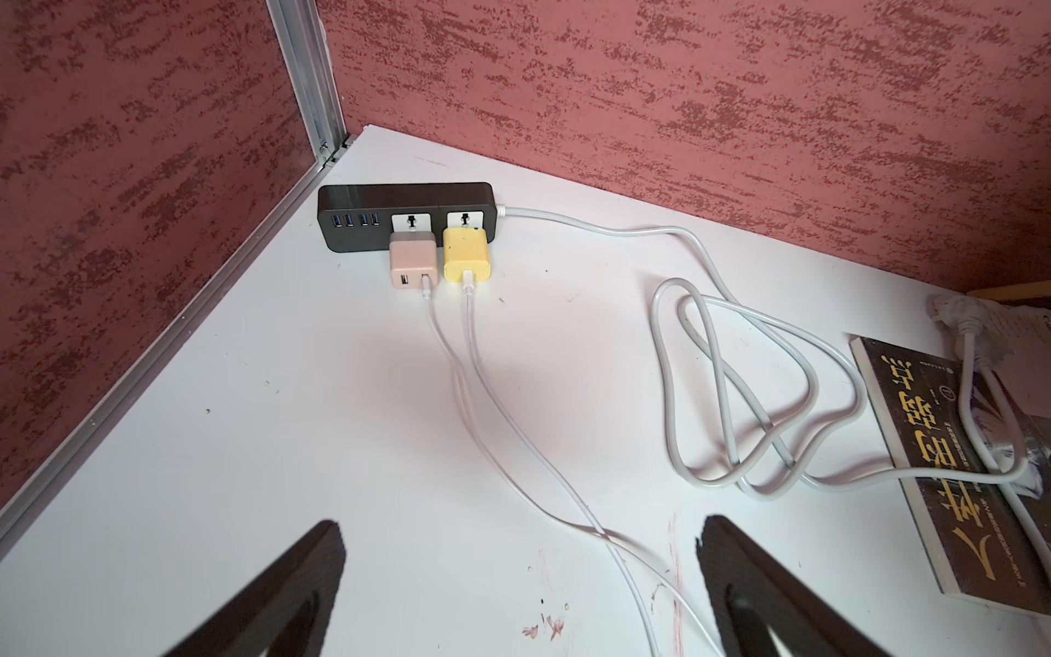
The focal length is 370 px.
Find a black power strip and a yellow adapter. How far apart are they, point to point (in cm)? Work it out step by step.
Black power strip: at (363, 213), depth ≈ 32.5 cm
Yellow adapter: at (465, 240), depth ≈ 35.0 cm
Difference across the image ≈ 8.8 cm
Depth difference = 35.0 − 32.5 = 2.5 cm
Straight-line distance = √(difference across the image² + depth difference²) = √(8.8² + 2.5²) = 9.1 cm
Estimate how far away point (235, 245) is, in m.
0.396
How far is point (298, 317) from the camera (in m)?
0.313
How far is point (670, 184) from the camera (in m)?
0.442
